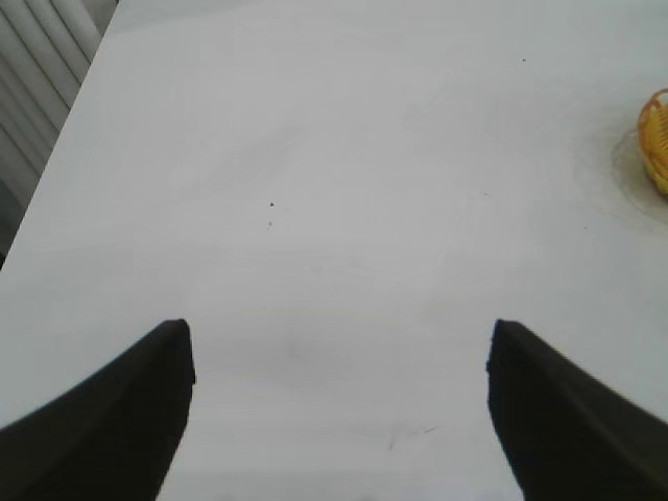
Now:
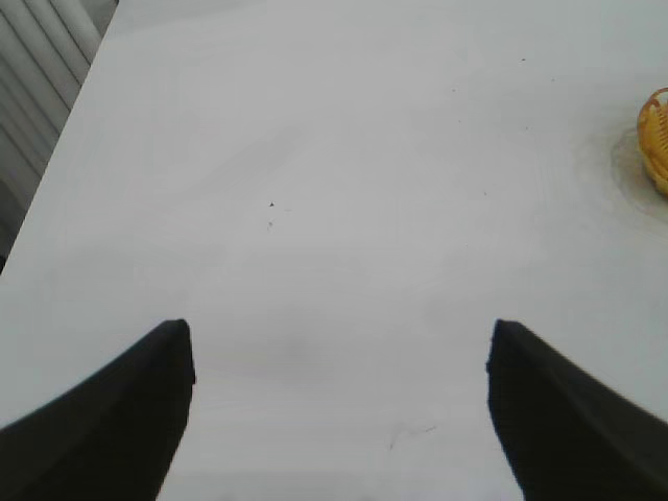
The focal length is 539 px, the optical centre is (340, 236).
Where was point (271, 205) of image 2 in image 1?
[271, 205]
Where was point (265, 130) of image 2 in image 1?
[265, 130]
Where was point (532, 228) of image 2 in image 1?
[533, 228]
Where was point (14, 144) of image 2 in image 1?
[13, 143]
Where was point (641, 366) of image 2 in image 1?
[641, 367]
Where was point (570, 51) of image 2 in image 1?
[571, 52]
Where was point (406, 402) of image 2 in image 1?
[406, 402]
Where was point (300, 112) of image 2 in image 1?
[300, 111]
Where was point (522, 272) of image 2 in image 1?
[522, 273]
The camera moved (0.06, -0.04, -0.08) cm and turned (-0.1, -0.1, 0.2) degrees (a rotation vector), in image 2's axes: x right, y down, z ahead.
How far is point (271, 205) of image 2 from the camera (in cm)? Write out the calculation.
Match in image 1: (271, 205)
Lens distortion: small
Corrected for the turn = (271, 205) rotated by (0.1, 0.1, -0.2) degrees = (272, 204)
Shift in x = 272 - 271 = 1 px, too small to triangulate
Estimated depth ≈ 43.7 cm
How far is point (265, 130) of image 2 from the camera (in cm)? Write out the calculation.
Match in image 1: (265, 130)
Lens distortion: small
Corrected for the turn = (265, 130) rotated by (0.1, 0.1, -0.2) degrees = (266, 129)
Shift in x = 266 - 265 = 1 px, too small to triangulate
Estimated depth ≈ 48.7 cm
